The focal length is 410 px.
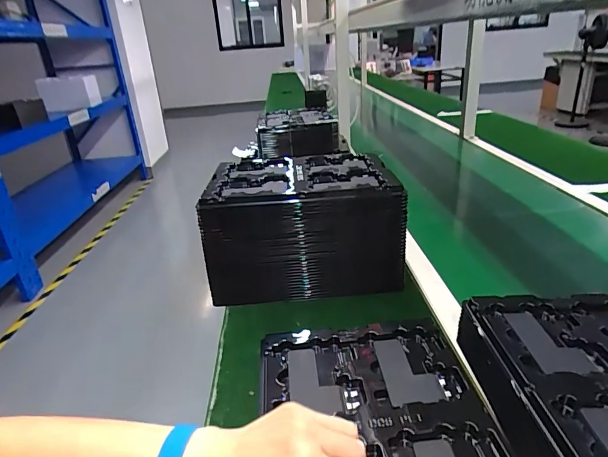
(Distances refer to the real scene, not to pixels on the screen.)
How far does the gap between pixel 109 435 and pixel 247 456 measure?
0.118 meters

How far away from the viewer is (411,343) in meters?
0.489

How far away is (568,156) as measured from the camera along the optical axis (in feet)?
4.328

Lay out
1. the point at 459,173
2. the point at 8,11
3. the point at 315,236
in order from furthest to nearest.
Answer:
the point at 8,11, the point at 459,173, the point at 315,236

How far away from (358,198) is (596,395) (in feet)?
1.120

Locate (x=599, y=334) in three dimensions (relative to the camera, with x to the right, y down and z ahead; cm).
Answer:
(30.9, 11.0, 43.3)

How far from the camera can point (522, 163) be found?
1.103 meters

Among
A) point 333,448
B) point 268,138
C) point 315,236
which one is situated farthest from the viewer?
point 268,138

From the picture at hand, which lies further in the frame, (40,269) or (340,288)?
(40,269)

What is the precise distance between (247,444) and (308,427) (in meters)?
0.050

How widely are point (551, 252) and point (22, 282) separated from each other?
2410mm

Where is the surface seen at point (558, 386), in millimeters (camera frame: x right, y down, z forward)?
(227, 141, 371)

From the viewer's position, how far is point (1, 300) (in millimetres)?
2161

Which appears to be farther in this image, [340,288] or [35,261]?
[35,261]

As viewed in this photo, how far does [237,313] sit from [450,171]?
41.78 inches

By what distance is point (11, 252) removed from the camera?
217.3 centimetres

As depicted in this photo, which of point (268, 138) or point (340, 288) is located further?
point (268, 138)

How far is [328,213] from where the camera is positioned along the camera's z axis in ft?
1.929

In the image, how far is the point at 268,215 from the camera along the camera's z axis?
58.3cm

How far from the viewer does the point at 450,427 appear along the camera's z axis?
0.372 meters

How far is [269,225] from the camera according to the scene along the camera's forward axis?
0.589m

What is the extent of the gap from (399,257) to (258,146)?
0.601 meters

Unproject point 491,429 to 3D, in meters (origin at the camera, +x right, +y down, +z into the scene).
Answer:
(0.164, 0.176, 0.363)
